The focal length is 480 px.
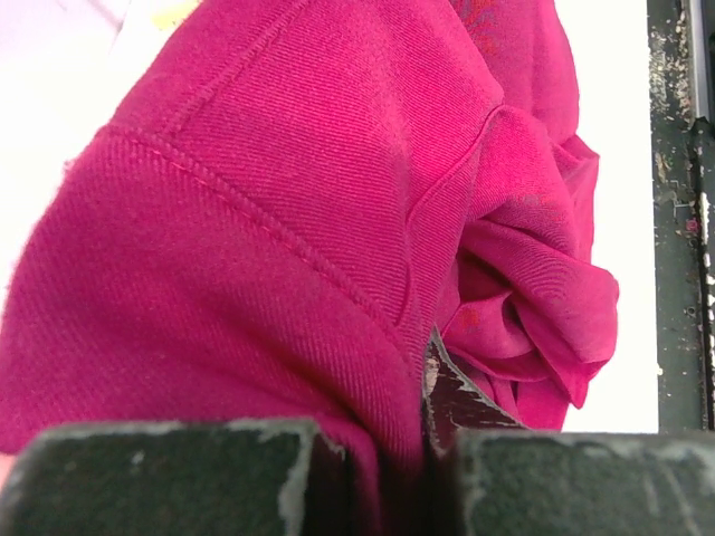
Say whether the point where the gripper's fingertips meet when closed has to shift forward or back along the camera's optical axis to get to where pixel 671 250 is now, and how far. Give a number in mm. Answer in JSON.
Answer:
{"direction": "forward", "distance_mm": 236}

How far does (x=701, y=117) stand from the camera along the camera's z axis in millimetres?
401

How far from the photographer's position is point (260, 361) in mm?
67

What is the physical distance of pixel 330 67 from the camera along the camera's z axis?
0.075 m

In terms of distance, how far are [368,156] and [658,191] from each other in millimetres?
428

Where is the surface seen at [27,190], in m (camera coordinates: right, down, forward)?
(-0.402, -0.095, 0.633)

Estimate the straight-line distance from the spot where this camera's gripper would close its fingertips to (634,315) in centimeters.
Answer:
31.1

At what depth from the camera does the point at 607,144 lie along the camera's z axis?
1.408 ft

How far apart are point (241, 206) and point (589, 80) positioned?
494mm

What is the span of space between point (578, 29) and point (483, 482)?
0.566 m

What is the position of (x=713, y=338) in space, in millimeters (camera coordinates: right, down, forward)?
(276, 55, 345)

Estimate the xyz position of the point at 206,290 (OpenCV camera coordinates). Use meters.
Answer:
(-0.019, 0.003, 0.064)

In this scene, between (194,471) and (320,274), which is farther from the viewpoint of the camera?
(320,274)

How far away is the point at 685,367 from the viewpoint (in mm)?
351

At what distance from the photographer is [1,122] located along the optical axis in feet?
1.978

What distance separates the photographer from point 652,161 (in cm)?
41.8

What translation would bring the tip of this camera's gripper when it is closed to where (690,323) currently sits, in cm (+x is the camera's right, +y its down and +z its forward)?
(25.4, 2.5, 21.2)

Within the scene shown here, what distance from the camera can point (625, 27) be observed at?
46.4 centimetres

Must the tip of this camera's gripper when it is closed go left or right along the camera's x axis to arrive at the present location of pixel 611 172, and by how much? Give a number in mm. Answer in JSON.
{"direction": "right", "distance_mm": 219}

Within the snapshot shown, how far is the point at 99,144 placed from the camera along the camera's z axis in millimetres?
64

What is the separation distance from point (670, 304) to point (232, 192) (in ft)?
1.348

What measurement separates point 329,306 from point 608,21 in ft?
1.798

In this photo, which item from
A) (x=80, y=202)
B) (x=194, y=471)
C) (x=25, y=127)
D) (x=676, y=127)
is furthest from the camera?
(x=25, y=127)

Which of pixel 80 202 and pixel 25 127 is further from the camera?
pixel 25 127

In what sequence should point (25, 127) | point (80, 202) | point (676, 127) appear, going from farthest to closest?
point (25, 127)
point (676, 127)
point (80, 202)
